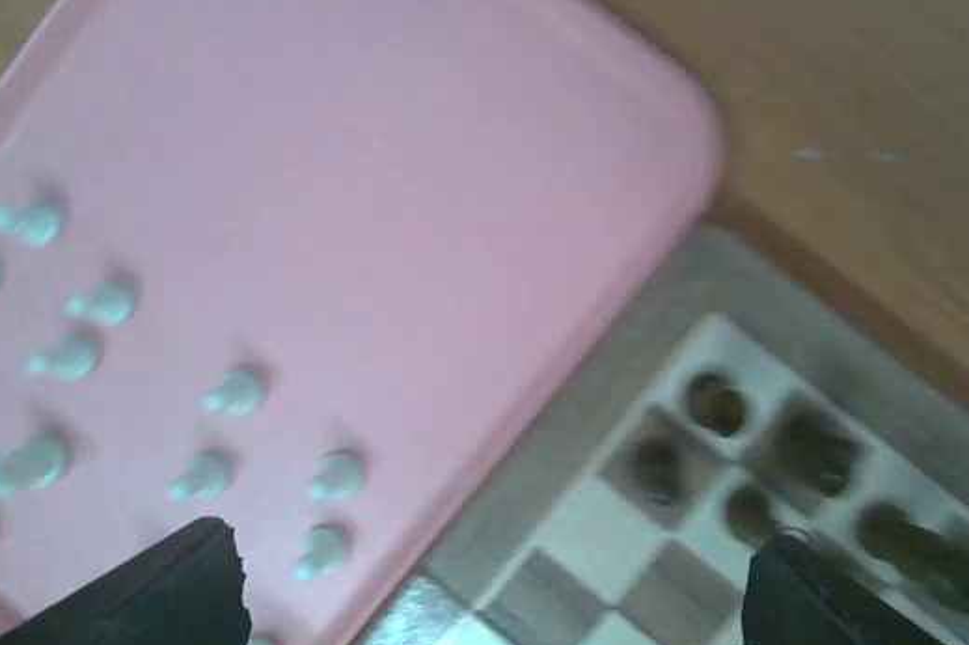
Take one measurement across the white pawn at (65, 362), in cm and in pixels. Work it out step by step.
Actual span ≈ 2.3 cm
Edges: (45, 374), (98, 343)
Apparent span = √((98 − 45)² + (374 − 343)²) = 61 px
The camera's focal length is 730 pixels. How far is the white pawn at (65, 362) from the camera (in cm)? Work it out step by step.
Depth = focal length × actual span / apparent span = 730 × 2.3 / 61 = 27.5 cm
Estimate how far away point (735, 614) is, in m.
0.23
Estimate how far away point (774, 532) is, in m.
0.22
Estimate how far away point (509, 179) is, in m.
0.25
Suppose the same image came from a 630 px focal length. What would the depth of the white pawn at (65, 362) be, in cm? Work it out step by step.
Depth = focal length × actual span / apparent span = 630 × 2.3 / 61 = 23.8 cm
